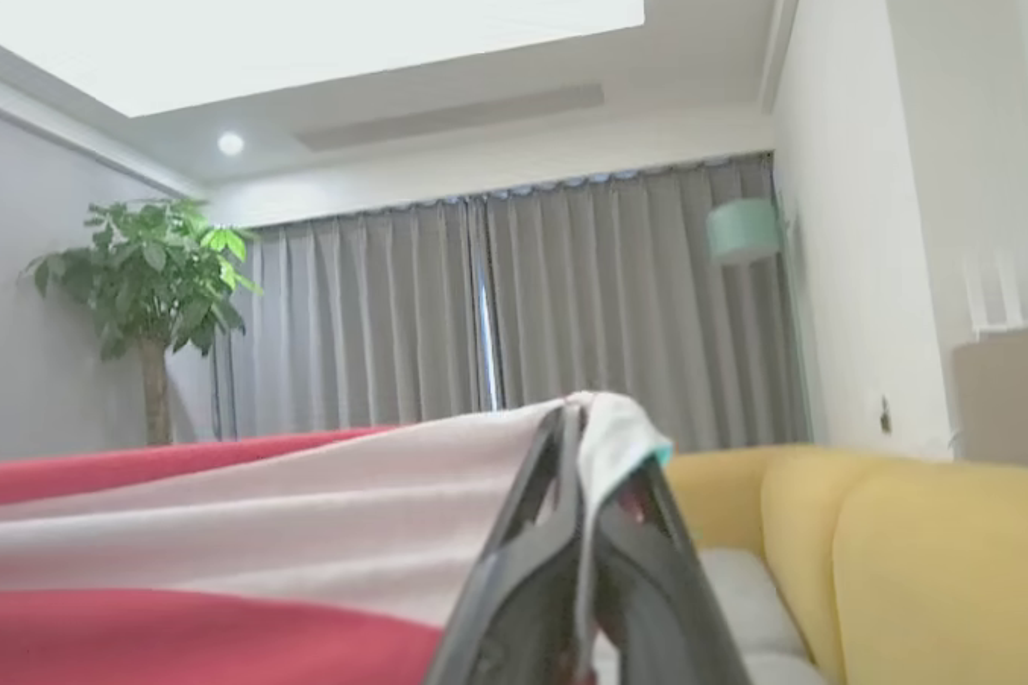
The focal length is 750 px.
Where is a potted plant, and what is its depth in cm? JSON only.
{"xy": [152, 280], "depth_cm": 298.6}
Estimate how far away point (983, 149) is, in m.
1.612
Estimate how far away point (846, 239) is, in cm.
230.2
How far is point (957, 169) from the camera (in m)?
1.615
